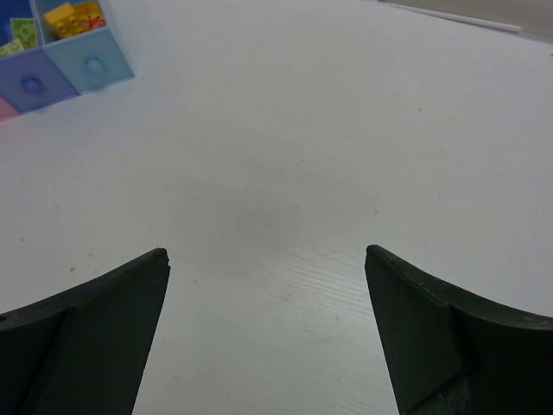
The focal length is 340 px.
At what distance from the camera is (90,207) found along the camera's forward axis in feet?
1.24

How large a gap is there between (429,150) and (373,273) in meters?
0.32

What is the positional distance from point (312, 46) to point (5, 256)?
0.44 meters

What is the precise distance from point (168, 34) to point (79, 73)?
136 millimetres

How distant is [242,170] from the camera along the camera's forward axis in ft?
1.29

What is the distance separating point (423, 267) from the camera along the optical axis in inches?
13.74

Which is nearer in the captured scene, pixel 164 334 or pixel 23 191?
pixel 164 334

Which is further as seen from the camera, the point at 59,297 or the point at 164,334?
the point at 164,334

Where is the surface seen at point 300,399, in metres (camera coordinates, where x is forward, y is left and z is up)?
(0.305, -0.020, -0.171)

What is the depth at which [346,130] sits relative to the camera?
0.41 metres

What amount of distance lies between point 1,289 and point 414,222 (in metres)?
0.43

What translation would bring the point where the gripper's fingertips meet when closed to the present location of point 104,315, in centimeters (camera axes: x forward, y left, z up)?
(-5.4, 4.4, -1.0)

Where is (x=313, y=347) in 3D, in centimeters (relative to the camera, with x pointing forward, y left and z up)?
(32.2, -3.3, -13.0)

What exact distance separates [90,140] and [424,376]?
435 millimetres

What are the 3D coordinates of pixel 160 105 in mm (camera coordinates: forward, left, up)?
(428, 148, 131)

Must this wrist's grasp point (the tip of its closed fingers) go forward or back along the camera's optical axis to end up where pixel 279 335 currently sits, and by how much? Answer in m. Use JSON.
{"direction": "forward", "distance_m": 0.177}

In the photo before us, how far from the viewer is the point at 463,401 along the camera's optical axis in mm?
73

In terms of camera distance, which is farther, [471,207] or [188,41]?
[188,41]

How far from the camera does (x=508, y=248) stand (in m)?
0.36

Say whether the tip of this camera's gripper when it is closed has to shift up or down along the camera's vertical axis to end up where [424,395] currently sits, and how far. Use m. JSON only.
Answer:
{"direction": "down", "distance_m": 0.030}

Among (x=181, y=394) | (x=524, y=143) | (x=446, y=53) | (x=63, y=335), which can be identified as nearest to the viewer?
(x=63, y=335)

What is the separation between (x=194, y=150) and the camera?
1.322 feet

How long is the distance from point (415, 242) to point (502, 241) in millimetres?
94

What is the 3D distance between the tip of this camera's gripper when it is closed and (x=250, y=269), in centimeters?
20.6

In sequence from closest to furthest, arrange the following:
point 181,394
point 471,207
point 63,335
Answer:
1. point 63,335
2. point 181,394
3. point 471,207

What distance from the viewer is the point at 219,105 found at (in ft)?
1.40

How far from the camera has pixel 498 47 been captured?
18.16 inches
